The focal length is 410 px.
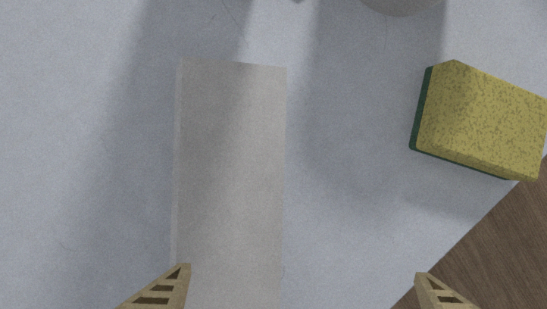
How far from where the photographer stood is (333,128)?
247 millimetres

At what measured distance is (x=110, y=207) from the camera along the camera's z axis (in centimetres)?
20.5

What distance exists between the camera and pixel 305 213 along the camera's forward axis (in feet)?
0.79

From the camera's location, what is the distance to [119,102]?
20.7cm

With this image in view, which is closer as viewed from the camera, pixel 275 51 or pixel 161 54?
pixel 161 54

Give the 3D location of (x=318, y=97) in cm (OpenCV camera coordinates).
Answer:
(2.6, -3.4, 24.4)

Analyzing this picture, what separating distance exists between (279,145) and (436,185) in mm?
126

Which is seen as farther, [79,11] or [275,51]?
[275,51]

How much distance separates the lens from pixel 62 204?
19.8 centimetres

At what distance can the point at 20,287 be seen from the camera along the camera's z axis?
0.629 ft

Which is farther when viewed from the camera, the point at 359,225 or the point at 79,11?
the point at 359,225

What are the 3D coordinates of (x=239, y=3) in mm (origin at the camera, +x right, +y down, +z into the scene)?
(-19, -83, 229)

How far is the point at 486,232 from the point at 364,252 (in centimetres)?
111.1

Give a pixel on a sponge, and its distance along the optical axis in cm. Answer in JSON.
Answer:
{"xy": [480, 122], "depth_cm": 25.3}

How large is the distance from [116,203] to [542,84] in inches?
11.83

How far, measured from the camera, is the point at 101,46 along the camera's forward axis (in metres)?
0.20

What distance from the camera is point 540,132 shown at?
0.883 feet

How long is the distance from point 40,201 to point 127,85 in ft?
0.23
